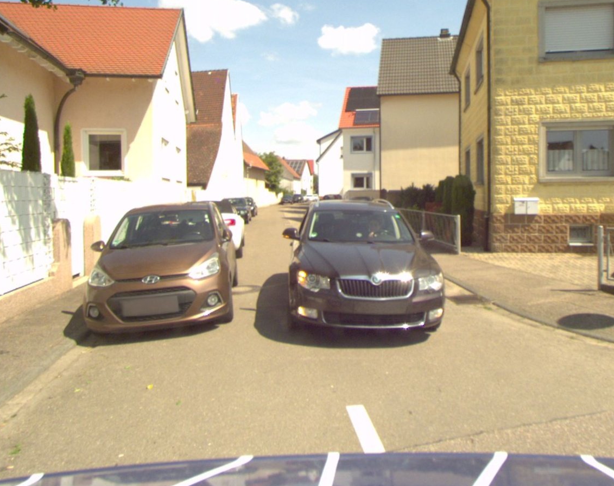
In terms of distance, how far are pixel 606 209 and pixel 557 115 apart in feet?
8.08

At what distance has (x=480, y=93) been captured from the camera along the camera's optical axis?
1383 centimetres

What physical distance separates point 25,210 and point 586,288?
900 cm

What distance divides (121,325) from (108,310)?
212 mm

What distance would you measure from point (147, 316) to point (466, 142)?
15.5m

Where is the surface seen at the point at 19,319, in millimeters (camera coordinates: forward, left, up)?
(6970, 3836, -1001)

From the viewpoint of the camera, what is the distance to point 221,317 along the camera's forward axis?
581cm

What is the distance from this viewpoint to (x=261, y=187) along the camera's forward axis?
6002cm

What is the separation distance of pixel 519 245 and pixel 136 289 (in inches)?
364

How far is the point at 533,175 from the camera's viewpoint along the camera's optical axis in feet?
37.5

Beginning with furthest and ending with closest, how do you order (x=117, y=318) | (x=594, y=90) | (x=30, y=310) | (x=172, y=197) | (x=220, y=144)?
1. (x=220, y=144)
2. (x=172, y=197)
3. (x=594, y=90)
4. (x=30, y=310)
5. (x=117, y=318)

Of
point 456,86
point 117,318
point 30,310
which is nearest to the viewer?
point 117,318

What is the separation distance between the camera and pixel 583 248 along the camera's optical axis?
11.5 metres

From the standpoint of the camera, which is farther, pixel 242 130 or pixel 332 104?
pixel 242 130

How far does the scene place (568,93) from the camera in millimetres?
11060

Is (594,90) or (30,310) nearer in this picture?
(30,310)

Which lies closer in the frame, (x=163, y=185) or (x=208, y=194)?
(x=163, y=185)

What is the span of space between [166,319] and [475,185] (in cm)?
1253

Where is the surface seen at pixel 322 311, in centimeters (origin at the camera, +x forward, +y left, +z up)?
(516, -17, -69)

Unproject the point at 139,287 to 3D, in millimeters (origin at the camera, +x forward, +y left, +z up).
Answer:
(5601, 1818, -471)

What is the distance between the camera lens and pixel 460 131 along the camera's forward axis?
19894mm

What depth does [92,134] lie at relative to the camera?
48.8 ft

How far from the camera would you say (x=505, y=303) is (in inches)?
304
